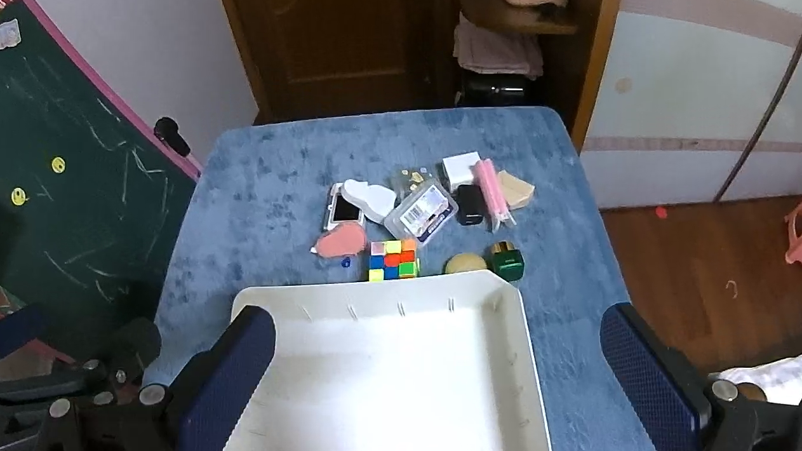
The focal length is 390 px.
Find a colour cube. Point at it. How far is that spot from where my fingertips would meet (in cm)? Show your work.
Where the fingertips would meet: at (441, 302), depth ≈ 12.9 cm
Colour cube: at (392, 260), depth ≈ 45.1 cm
Forward = object depth - fingertip depth = 45.1 - 12.9 = 32.2 cm
Right of the fingertips ≈ -5.4 cm
Down from the fingertips ≈ 4.1 cm
Distance = √(forward² + right² + down²) = √(32.2² + (-5.4)² + 4.1²) = 32.9 cm
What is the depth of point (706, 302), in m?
1.107
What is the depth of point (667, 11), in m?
0.764
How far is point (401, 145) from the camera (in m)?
0.650
